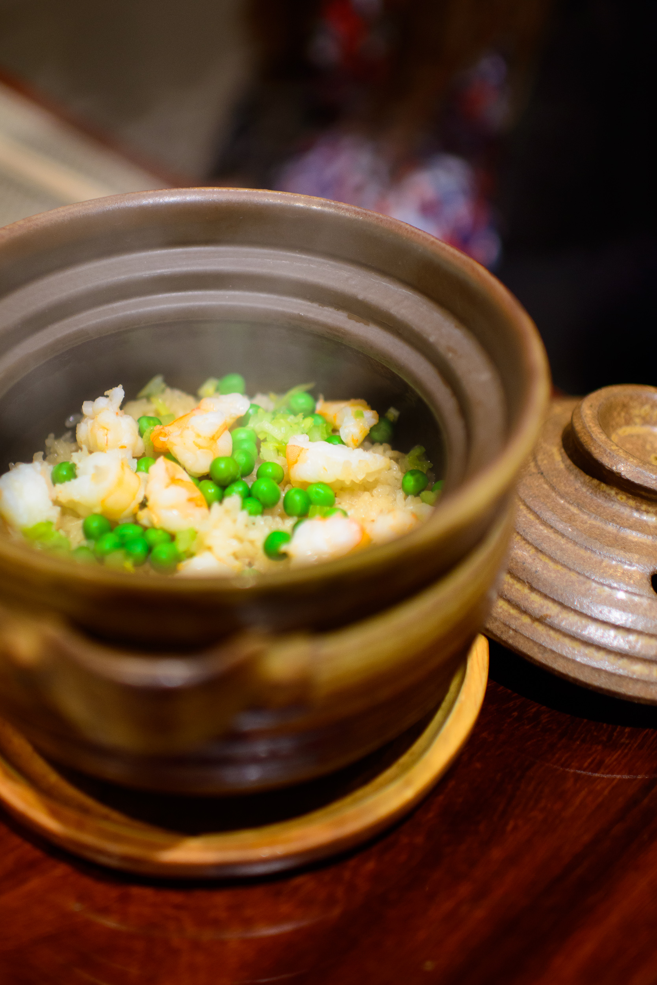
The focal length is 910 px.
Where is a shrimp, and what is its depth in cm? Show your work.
Location: (331, 462)
Endpoints: (286, 456), (388, 468)
Apparent size = √((388 − 286)² + (468 − 456)²) = 103 px
Physical size ≈ 3.6 cm
Depth = focal length × physical size / apparent size = 910 × 3.6 / 103 = 31.8 cm
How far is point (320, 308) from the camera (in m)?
0.311
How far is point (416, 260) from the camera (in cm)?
28.6
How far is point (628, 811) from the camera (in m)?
0.282
